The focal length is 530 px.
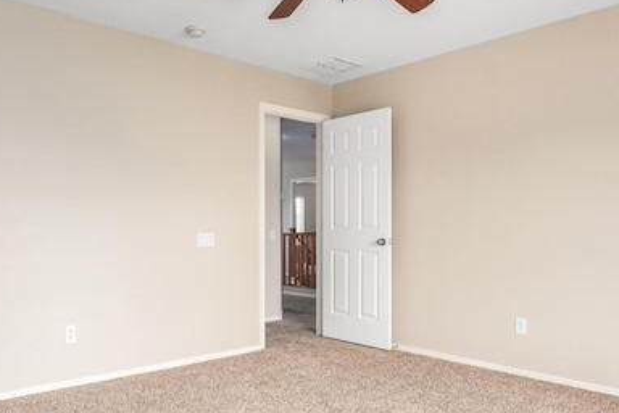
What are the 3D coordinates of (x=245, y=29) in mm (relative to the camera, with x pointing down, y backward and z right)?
(-1264, -3774, -468)

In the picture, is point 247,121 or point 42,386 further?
point 247,121

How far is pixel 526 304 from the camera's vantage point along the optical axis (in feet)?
12.8

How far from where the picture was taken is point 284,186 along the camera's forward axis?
11.1 m

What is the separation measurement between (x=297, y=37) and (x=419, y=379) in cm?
261

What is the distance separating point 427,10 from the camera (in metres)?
3.53

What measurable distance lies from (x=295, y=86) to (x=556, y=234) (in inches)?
100

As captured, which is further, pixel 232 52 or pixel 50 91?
pixel 232 52

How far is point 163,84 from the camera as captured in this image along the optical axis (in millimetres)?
3930

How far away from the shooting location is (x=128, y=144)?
3701mm

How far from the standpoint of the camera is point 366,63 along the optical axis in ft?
15.1

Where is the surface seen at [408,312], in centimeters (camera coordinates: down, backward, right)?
(90, -457, 83)

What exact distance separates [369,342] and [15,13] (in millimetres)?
3707

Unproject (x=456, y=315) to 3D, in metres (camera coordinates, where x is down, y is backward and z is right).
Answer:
(0.86, -4.27, 1.15)

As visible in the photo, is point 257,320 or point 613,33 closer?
point 613,33

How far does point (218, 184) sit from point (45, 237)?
1.45 metres

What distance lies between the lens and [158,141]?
153 inches

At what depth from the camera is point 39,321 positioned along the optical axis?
320cm

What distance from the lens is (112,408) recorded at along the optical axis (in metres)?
2.92

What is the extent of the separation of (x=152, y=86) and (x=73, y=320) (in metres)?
1.77

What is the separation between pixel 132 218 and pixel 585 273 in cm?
311
